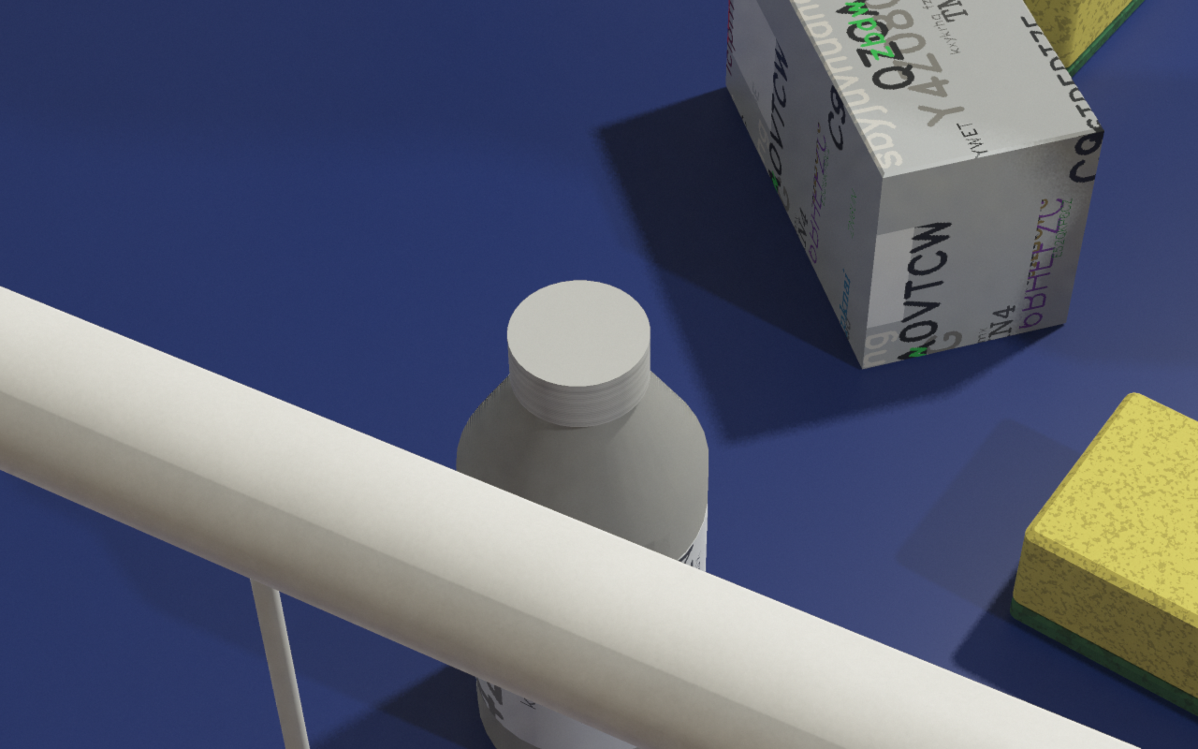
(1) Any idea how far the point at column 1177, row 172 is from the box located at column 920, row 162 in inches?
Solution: Approximately 5.5 inches
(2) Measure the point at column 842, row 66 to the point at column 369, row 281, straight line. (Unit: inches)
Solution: Approximately 6.1 inches
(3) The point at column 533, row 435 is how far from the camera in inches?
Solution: Approximately 19.7 inches
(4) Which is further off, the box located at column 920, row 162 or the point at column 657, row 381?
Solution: The box located at column 920, row 162
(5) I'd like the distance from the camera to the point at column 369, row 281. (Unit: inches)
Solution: Approximately 27.2 inches
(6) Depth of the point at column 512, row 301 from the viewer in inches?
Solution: Approximately 26.9 inches
